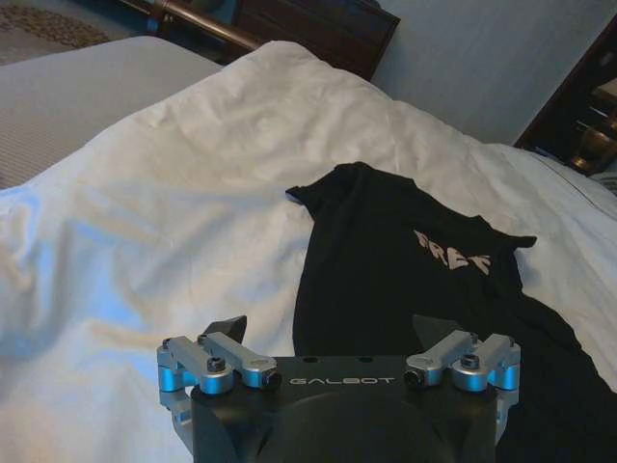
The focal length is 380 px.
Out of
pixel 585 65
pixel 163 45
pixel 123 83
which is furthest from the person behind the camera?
pixel 585 65

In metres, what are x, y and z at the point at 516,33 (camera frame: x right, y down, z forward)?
(1.681, -1.655, 3.072)

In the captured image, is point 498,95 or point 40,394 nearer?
point 40,394

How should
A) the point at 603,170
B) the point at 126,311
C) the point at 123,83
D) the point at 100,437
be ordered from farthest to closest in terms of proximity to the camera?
the point at 603,170, the point at 123,83, the point at 126,311, the point at 100,437

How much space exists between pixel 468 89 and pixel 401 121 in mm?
2499

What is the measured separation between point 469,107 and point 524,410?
3488 millimetres

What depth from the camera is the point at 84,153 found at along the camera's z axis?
417 millimetres

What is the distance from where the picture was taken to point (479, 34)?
310.3cm

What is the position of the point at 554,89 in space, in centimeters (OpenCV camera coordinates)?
(211.6, -127.2, 325.8)

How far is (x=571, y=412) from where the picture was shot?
0.461 m

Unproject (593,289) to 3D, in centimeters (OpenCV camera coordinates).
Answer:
(60.3, 11.4, 80.3)

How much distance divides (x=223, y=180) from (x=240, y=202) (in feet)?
0.145

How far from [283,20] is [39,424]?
3.054 metres

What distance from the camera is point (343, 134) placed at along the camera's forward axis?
896mm

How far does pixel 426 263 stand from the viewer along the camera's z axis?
1.838ft

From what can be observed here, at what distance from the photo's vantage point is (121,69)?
3.660 ft

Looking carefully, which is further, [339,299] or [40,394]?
[339,299]

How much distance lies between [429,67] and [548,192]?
2.414 m

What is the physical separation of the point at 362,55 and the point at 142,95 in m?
2.228

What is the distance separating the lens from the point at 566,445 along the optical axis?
418 mm

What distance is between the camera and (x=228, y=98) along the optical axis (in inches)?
29.02

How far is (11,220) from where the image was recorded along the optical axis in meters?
0.317

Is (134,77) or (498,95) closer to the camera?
(134,77)
